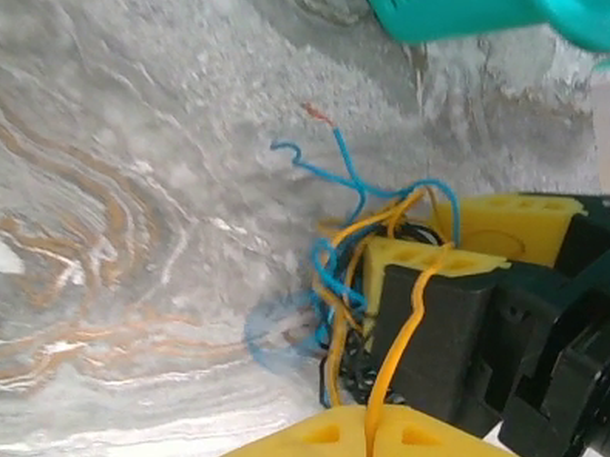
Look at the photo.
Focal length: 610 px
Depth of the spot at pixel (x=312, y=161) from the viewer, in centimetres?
Estimated at 24.8 centimetres.
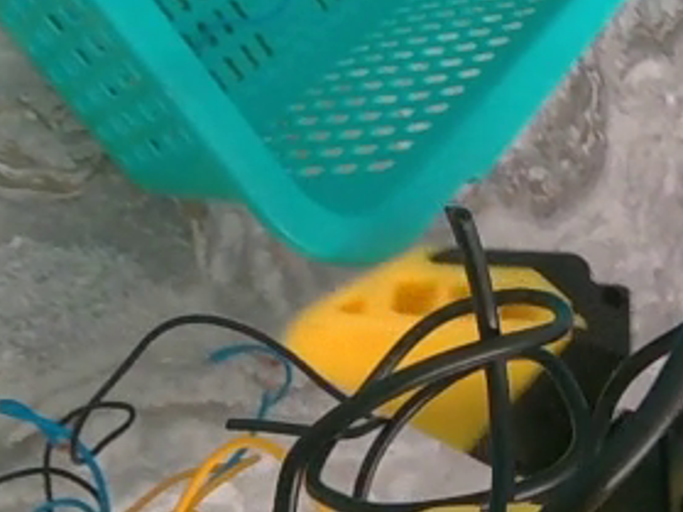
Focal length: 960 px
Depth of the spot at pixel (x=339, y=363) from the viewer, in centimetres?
Estimated at 22.7 centimetres.
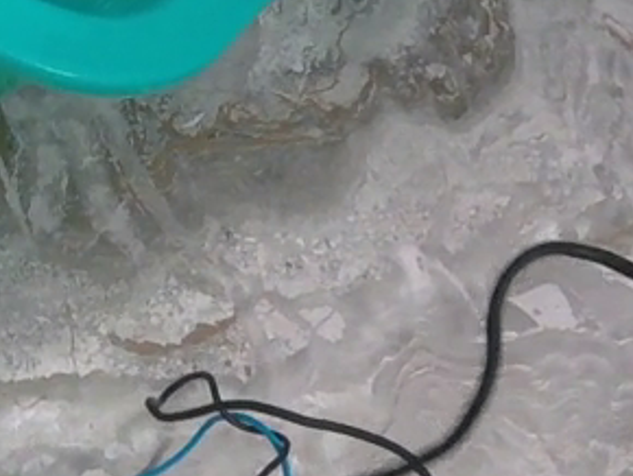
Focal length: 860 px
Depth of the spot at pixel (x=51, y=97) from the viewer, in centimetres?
Estimated at 25.0 centimetres.
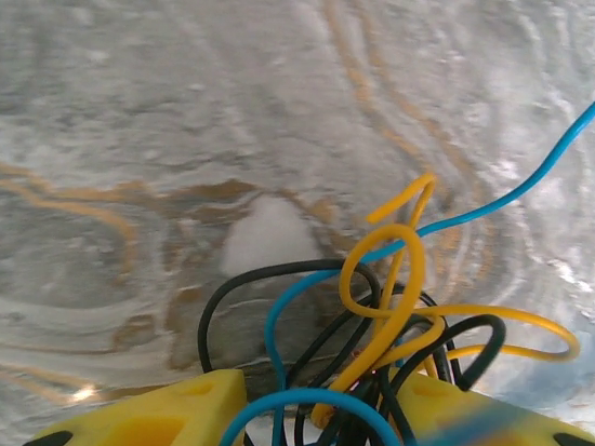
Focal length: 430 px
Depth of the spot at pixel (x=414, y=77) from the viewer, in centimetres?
Estimated at 9.0 centimetres.
